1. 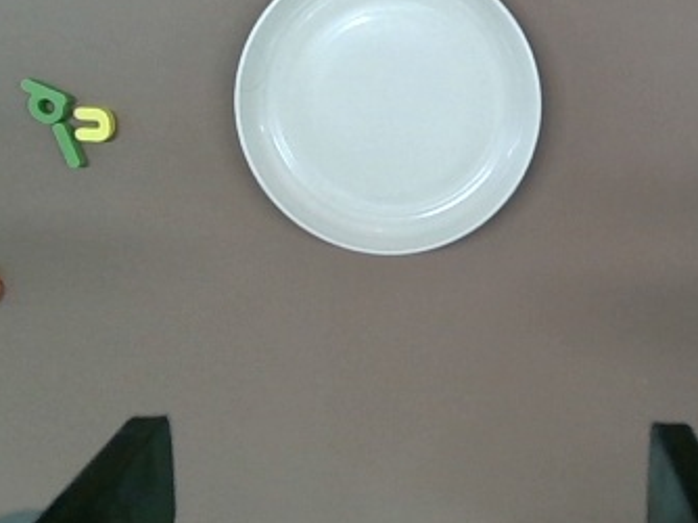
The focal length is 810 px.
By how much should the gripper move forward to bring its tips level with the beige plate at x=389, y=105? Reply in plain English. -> The forward offset of the beige plate at x=389, y=105 from the gripper's fingertips along the approach axis is 15.3 inches.
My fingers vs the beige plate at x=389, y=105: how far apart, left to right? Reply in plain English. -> To line the gripper up with the beige plate at x=389, y=105, it needs to move 1.6 inches left.
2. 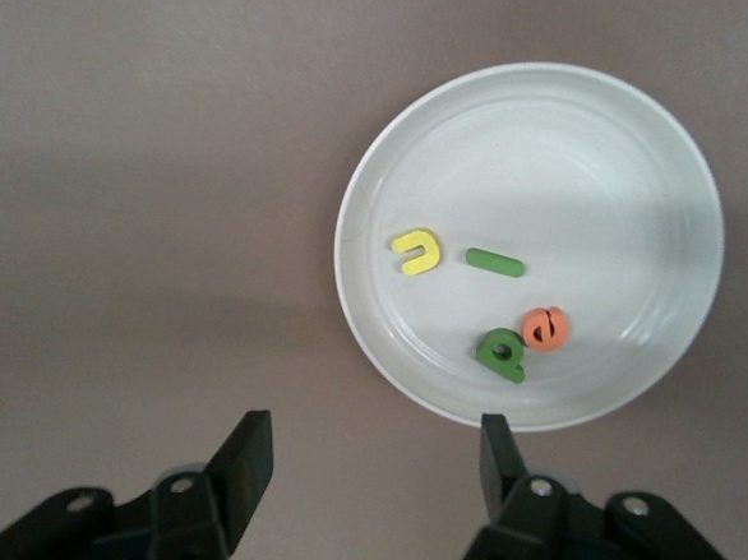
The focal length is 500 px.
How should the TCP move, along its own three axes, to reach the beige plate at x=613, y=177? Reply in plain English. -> In gripper coordinates, the offset from the fingertips to the beige plate at x=613, y=177 is 4.6 inches right, 3.5 inches up and 4.1 inches forward.
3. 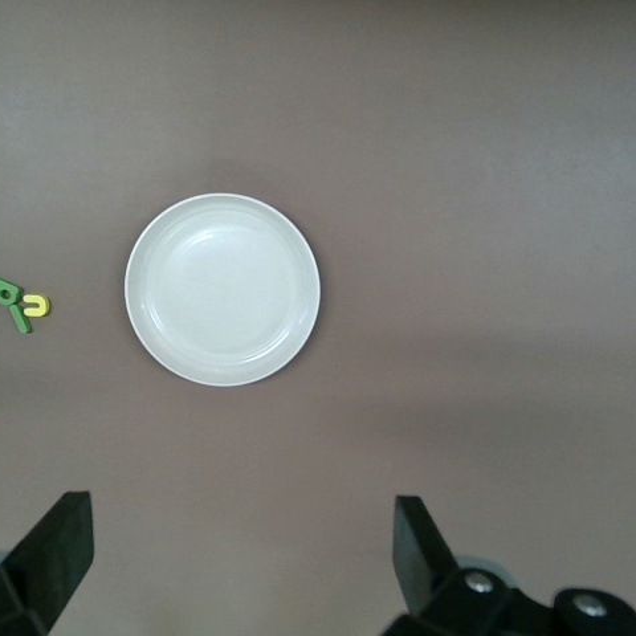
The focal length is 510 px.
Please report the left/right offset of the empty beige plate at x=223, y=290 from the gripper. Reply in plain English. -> The left/right gap between the gripper fingers and the empty beige plate at x=223, y=290 measures 1.9 inches left.
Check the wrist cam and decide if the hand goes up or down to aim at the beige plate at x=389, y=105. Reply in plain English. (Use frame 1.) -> In the wrist camera image, pointing straight at the beige plate at x=389, y=105 requires the gripper to move up.
